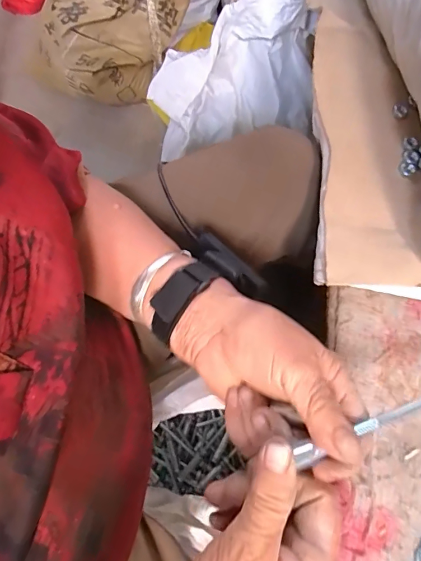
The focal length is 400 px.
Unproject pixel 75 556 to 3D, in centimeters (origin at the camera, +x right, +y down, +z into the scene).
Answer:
(-8.6, 17.3, 28.4)

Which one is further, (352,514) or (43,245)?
(352,514)

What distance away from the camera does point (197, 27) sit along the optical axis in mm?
887

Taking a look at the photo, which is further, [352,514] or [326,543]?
[352,514]

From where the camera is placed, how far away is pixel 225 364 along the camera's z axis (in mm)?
272

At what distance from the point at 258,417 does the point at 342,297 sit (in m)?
0.135

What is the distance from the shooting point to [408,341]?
325 mm

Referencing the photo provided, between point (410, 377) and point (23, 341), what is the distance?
0.275m

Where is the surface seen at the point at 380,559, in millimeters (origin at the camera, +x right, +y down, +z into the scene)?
(111, 179, 286)

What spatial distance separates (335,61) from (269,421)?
1.110 ft

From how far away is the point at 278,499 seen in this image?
222mm

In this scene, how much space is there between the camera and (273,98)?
24.28 inches

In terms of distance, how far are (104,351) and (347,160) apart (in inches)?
10.69

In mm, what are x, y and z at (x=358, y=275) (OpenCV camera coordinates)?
(121, -6, 327)

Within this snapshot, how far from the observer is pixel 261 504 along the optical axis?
8.73 inches

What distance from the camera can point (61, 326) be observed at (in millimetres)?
241

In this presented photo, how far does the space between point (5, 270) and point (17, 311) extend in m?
0.023

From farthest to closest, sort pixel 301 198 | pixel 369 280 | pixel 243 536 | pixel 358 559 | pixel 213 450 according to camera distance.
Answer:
pixel 213 450 → pixel 301 198 → pixel 369 280 → pixel 358 559 → pixel 243 536

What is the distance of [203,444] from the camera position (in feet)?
2.240

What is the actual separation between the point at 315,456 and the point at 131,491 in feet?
0.532

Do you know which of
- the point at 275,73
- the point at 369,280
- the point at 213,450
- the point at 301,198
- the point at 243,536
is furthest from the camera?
the point at 213,450

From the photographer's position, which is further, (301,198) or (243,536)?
(301,198)

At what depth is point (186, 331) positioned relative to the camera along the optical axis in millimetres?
287
